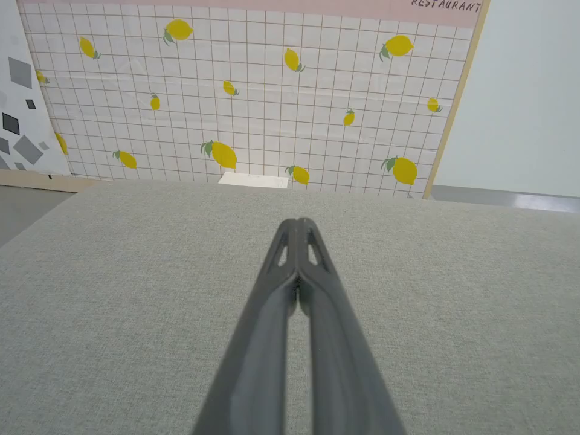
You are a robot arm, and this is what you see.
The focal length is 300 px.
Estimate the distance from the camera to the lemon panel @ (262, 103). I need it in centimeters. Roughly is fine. 88 cm
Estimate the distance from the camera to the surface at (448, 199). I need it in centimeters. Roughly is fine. 118 cm
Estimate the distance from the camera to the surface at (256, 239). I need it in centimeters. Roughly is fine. 36 cm
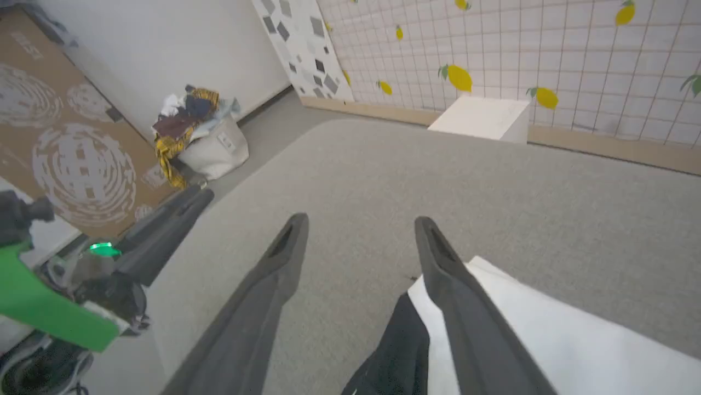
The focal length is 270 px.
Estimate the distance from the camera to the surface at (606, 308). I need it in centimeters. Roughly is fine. 19 cm
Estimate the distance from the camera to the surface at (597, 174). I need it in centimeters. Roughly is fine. 27 cm
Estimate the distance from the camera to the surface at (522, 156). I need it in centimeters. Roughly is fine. 33 cm
